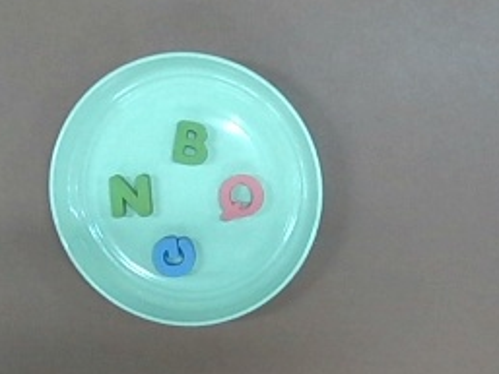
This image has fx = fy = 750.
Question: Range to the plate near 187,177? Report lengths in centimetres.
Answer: 56.4 cm.

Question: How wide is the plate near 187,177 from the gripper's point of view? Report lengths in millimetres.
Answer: 198 mm.

